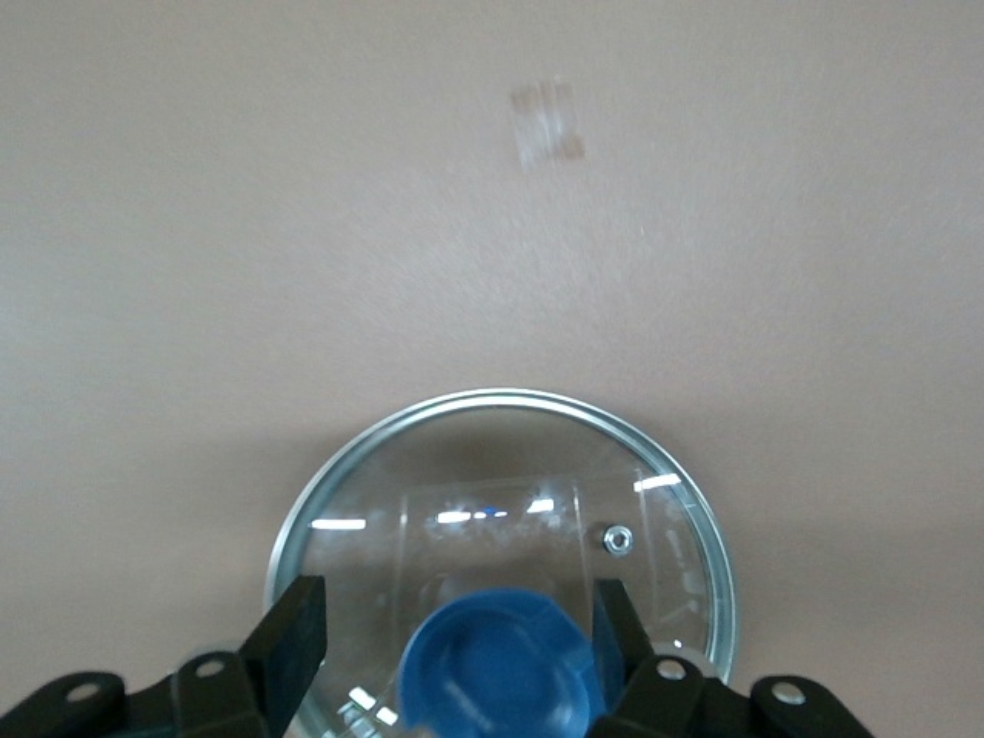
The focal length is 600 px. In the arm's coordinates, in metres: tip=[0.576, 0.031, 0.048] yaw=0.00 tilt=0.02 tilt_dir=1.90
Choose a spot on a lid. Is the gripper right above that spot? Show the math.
Lid: at (477, 491)
Spot straight below the gripper: (460, 593)
Offset right in the picture: about 0.004 m
Offset up in the picture: about 0.016 m
Picture right, in the arm's axes = (cos(yaw), sin(yaw)) = (cos(0.00), sin(0.00)) = (1.000, 0.000)
Picture up, in the arm's axes = (-sin(yaw), cos(yaw)) = (0.000, 1.000)
Move = offset right * picture right + offset up * picture up = 0.004 * (1.000, 0.000) + 0.016 * (0.000, 1.000) = (0.004, 0.016) m
Target = tip + move = (0.576, 0.031) + (0.004, 0.016) = (0.580, 0.047) m
Distance to move = sqrt(0.004^2 + 0.016^2) = 0.016 m
Lined up (within 0.02 m)? 0.016 < 0.02, so yes
